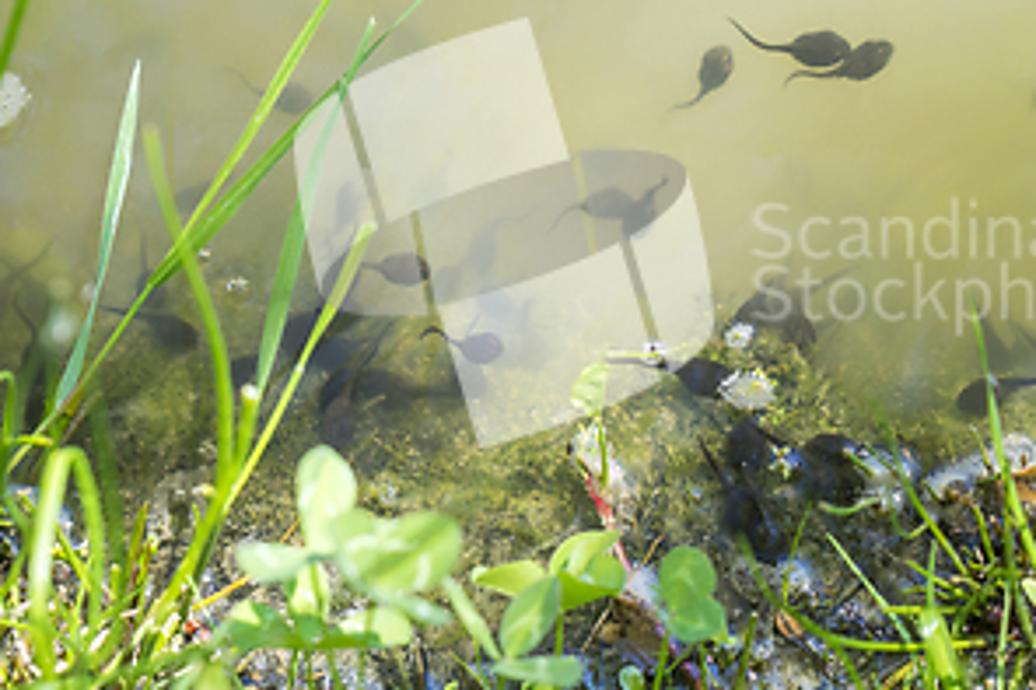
To grasp the blade of grass @ (106, 229), the gripper must open about 0.003 meters.
Measured from the camera, the leaf @ (404, 555) is 0.202 meters away.
In real life, the leaf @ (404, 555) is about 0.019 meters long.
In camera coordinates, the blade of grass @ (106, 229) has a depth of 0.271 meters.
